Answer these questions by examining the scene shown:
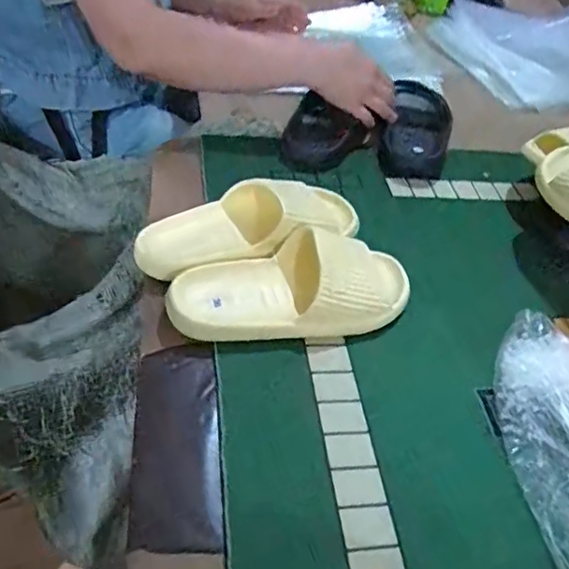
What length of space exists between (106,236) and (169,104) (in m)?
0.272

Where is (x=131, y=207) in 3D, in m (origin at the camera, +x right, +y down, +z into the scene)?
(-0.240, -0.121, 0.900)

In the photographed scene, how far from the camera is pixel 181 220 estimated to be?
0.614 meters

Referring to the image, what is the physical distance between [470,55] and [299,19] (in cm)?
35.6

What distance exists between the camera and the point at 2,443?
68.5cm

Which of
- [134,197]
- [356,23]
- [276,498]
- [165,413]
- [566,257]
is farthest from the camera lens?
[356,23]

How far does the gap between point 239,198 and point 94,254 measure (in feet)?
1.475

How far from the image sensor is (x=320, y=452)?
462 millimetres

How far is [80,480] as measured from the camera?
80.3cm

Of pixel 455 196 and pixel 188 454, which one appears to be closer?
pixel 188 454

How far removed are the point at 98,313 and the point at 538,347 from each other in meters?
0.542

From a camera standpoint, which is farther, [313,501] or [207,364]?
[207,364]

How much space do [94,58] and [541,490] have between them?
906 mm

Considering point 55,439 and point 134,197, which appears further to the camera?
point 134,197

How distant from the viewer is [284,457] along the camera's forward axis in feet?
1.500

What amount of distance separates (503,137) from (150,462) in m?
0.783

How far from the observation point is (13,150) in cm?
87.3

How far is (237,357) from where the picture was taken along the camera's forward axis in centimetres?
51.4

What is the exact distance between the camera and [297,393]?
0.496 metres

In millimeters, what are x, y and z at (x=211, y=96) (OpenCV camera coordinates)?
(-104, -270, 825)

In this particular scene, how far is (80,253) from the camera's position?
981 millimetres

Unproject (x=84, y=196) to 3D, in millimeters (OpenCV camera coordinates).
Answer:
(-323, -143, 927)

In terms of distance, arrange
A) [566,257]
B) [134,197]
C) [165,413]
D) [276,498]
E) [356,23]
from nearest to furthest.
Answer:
[276,498] → [165,413] → [566,257] → [134,197] → [356,23]
